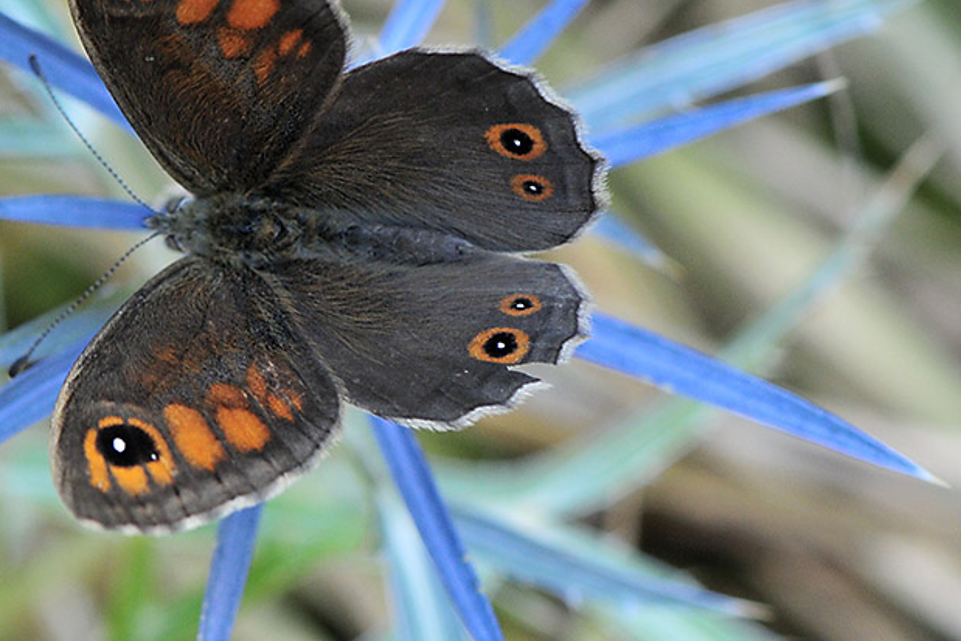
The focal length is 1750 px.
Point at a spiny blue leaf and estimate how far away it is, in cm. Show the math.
Location: (730, 390)
Edges: (593, 334), (929, 474)
Size in pixels = sqrt((929 - 593)^2 + (474 - 334)^2) = 364 px
Actual size: about 2.3 cm
Depth = focal length * actual size / size in pixels = 1750 * 2.3 / 364 = 11.1 cm
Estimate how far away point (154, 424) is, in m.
0.104
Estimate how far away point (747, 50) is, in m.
0.129
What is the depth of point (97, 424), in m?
0.104
